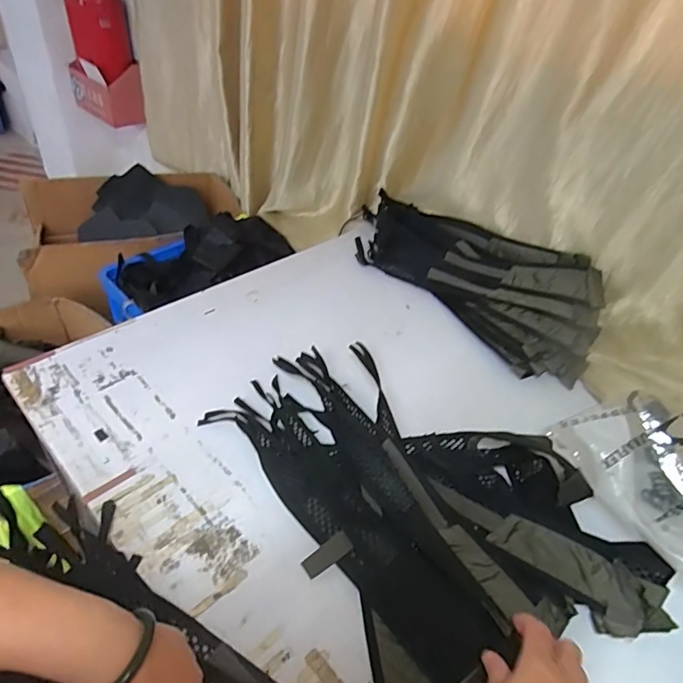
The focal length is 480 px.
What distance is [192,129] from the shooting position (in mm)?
1536

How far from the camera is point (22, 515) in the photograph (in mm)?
795

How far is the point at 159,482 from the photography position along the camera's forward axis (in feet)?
1.93

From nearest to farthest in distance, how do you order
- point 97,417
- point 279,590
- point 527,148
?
point 279,590 → point 97,417 → point 527,148

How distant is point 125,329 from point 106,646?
53.2cm

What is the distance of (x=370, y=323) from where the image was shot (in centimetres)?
85.1

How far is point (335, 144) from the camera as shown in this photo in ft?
3.93

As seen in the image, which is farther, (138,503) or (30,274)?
(30,274)

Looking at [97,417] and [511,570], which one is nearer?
[511,570]

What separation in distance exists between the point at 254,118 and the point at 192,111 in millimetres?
324

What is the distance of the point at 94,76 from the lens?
1.64 metres

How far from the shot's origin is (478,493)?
58.2 cm

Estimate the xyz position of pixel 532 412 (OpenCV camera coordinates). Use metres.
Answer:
(0.303, 0.112, 0.764)

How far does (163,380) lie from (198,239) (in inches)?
23.04

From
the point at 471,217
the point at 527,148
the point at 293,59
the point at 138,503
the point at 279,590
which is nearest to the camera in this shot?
the point at 279,590

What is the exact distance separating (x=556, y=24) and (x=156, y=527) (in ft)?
3.09

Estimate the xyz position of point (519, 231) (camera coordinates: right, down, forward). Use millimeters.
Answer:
(360, -223, 978)

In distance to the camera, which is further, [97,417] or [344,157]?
[344,157]

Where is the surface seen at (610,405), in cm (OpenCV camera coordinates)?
(36.1, 8.6, 64.7)

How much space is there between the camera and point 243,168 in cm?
140.9

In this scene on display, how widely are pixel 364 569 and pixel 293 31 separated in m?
1.13

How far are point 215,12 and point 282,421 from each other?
3.681 feet

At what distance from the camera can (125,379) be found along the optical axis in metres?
0.70
